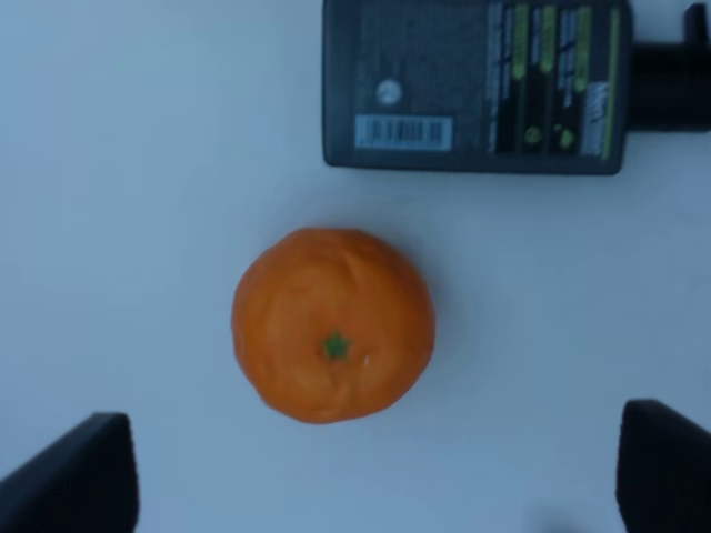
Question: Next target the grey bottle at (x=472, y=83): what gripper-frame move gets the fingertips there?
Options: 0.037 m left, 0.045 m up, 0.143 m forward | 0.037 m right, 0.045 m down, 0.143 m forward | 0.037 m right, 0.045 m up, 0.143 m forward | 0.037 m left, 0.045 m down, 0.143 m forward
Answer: 0.037 m right, 0.045 m up, 0.143 m forward

